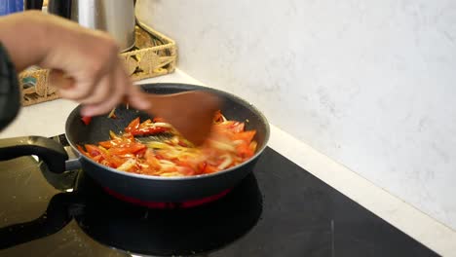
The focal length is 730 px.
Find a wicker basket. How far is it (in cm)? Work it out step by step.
Location: (135, 63)
Opposite edges: (22, 91), (174, 48)
Apparent span = √((174 - 22)² + (91 - 48)²) = 158 px
Physical span ≈ 29.9 cm
Depth = focal length × physical span / apparent span = 730 × 29.9 / 158 = 138.1 cm
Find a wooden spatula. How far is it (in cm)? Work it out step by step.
Location: (172, 109)
Opposite edges: (50, 76), (211, 119)
Apparent span = √((211 - 50)² + (119 - 76)²) = 167 px
Physical span ≈ 22.7 cm
Depth = focal length × physical span / apparent span = 730 × 22.7 / 167 = 99.2 cm
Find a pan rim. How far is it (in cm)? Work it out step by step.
Location: (178, 178)
Opposite edges: (75, 151), (270, 129)
Apparent span = √((270 - 75)² + (151 - 129)²) = 196 px
Physical span ≈ 25.0 cm
Depth = focal length × physical span / apparent span = 730 × 25.0 / 196 = 93.1 cm
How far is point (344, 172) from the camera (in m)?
1.135
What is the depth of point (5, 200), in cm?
101.2
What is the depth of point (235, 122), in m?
1.158
